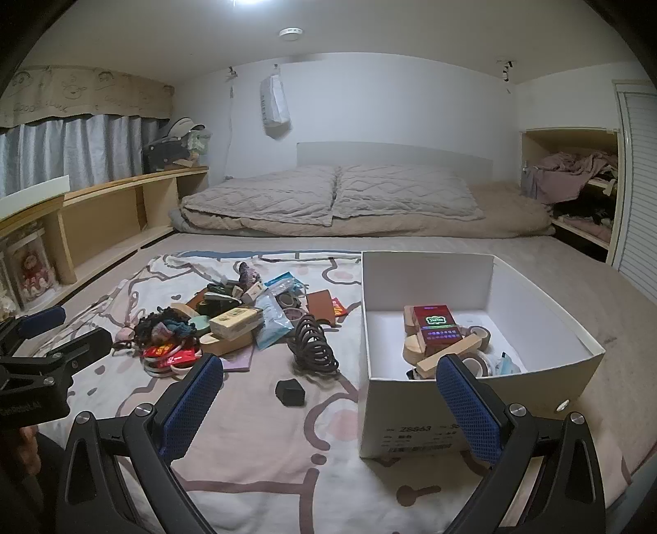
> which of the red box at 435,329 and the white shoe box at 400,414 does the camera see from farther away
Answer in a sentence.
Given the red box at 435,329 and the white shoe box at 400,414, the farther one from the lens is the red box.
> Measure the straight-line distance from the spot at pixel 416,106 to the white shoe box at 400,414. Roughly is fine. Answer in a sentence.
The vector from the spot at pixel 416,106 to the white shoe box at 400,414 has a length of 1483mm.
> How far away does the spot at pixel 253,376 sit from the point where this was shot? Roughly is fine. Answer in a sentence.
The depth of the spot at pixel 253,376 is 316mm.
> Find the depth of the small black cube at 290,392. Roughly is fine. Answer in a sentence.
The camera's distance to the small black cube at 290,392 comes out to 272mm.
